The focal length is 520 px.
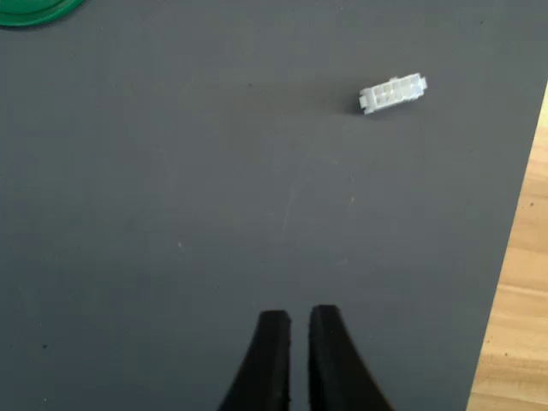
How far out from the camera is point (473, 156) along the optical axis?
26.4cm

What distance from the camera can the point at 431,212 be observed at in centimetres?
26.8

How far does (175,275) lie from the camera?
10.65 inches

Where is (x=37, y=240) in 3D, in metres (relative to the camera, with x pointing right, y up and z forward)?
(-0.121, -0.018, 0.267)

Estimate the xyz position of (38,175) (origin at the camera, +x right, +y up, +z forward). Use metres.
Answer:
(-0.118, 0.015, 0.263)

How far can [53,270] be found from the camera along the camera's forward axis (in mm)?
269

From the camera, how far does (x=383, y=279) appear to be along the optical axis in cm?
27.2

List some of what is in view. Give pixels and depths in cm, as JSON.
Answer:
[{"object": "white terminal", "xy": [391, 93], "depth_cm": 23.9}]

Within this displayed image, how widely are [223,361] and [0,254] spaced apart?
127mm

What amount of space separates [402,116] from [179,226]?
12.6 centimetres

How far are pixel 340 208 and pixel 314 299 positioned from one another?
0.05 m

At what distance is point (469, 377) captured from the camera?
11.01 inches

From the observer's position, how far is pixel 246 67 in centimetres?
25.7

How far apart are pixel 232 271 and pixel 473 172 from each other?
5.23 inches

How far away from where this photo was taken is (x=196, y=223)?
0.27 m
